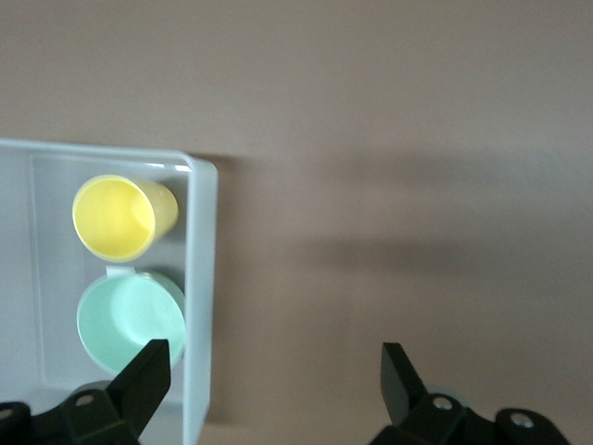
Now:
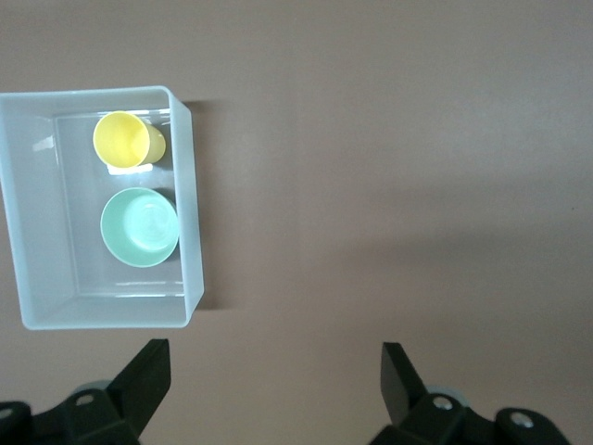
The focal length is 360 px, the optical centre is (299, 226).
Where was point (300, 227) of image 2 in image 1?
[347, 338]
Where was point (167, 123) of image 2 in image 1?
[183, 183]
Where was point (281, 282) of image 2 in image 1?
[312, 402]
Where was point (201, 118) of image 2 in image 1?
[230, 178]
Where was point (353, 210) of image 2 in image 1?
[421, 325]
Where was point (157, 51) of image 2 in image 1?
[177, 82]
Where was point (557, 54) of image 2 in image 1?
out of view
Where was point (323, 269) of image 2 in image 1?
[371, 393]
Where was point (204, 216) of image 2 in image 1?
[220, 309]
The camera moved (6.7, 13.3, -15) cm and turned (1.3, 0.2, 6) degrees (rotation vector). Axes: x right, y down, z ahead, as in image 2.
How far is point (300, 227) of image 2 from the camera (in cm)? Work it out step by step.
In image 1: (347, 338)
Lens distortion: small
Corrected for the turn = (347, 338) rotated by (-1.3, -0.2, -6) degrees = (358, 341)
Parallax in y = 341 - 227 = 114 px
Pixels from centre = 341 - 226 = 115 px
Depth = (focal length · move down - pixels from centre · move ahead) / parallax = (360 · 13.3 - 115 · (-15)) / 114 = (4788 - (-1725)) / 114 = 6513 / 114 = 57.1 cm
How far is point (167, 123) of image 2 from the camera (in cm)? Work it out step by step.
In image 1: (183, 183)
Lens distortion: small
Corrected for the turn = (183, 183) rotated by (-1.3, -0.2, -6) degrees = (178, 204)
Parallax in y = 204 - 123 = 81 px
Pixels from centre = 204 - 226 = -22 px
Depth = (focal length · move down - pixels from centre · move ahead) / parallax = (360 · 13.3 - (-22) · (-15)) / 81 = (4788 - 330) / 81 = 4458 / 81 = 55.0 cm
